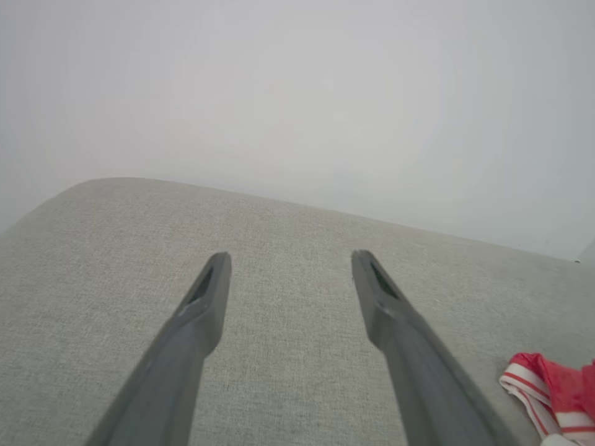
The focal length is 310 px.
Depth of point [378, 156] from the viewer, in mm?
575 mm.
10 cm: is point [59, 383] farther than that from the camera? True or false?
True.
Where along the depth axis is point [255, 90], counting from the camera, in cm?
About 50.4 cm from the camera.
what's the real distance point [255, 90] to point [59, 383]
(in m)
Estimated: 0.461 m.
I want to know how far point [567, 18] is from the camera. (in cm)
Roughly 44.9 cm.
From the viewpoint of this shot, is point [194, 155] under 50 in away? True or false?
True.
